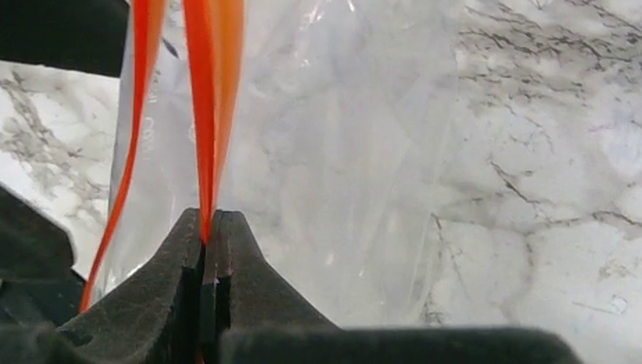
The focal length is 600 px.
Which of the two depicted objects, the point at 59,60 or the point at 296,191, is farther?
the point at 296,191

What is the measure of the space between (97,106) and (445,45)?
0.24 m

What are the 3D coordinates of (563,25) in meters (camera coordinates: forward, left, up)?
(0.285, -0.108, 0.071)

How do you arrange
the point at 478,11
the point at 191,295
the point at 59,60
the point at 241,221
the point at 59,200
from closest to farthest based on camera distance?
the point at 191,295
the point at 241,221
the point at 59,60
the point at 478,11
the point at 59,200

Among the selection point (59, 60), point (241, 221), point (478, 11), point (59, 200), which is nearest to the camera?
point (241, 221)

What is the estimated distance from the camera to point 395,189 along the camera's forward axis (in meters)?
0.32

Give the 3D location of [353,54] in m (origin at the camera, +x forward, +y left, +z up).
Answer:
(0.327, -0.017, 0.069)

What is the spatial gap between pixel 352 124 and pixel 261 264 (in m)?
0.23

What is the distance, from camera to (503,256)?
29.9 centimetres

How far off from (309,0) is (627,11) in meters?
0.15

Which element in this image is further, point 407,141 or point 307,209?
point 307,209

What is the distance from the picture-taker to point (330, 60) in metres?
0.33

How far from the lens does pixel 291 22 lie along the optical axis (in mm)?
341

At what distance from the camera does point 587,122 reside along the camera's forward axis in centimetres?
28.3

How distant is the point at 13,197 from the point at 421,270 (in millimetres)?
227

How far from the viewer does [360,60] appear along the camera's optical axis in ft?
1.07

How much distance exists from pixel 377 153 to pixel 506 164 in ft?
0.21

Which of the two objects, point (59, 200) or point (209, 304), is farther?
point (59, 200)

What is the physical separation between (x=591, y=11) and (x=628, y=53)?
0.02 meters

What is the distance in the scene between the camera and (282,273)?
0.35 meters

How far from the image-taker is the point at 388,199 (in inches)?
12.67

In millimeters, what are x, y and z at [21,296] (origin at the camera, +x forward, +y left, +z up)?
(443, 231, -89)

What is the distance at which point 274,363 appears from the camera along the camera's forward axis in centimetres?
3.3
